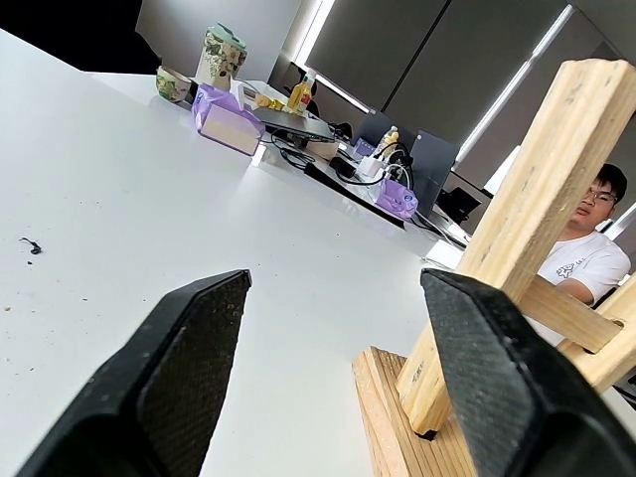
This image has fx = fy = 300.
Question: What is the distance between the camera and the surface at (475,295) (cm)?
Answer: Roughly 6.9 cm.

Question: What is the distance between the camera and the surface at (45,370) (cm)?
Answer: Looks like 13.2 cm.

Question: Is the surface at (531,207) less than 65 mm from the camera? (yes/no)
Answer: No

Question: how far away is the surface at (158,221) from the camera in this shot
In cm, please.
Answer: Looks like 25.6 cm.

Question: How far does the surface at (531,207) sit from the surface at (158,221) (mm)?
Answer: About 266 mm apart.

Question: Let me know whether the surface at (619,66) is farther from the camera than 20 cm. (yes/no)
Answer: No

